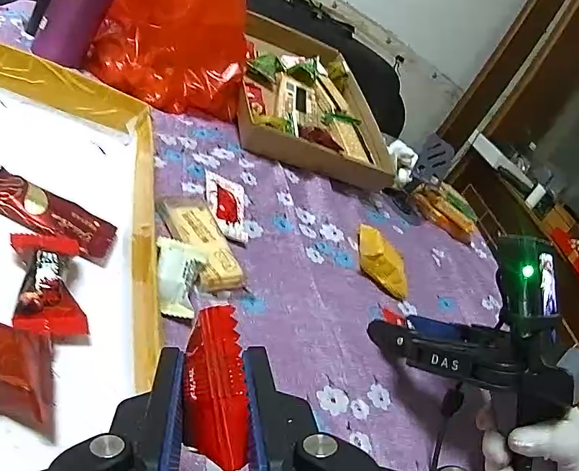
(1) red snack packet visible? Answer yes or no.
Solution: yes
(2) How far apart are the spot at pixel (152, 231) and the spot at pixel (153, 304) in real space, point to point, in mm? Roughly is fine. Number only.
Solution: 50
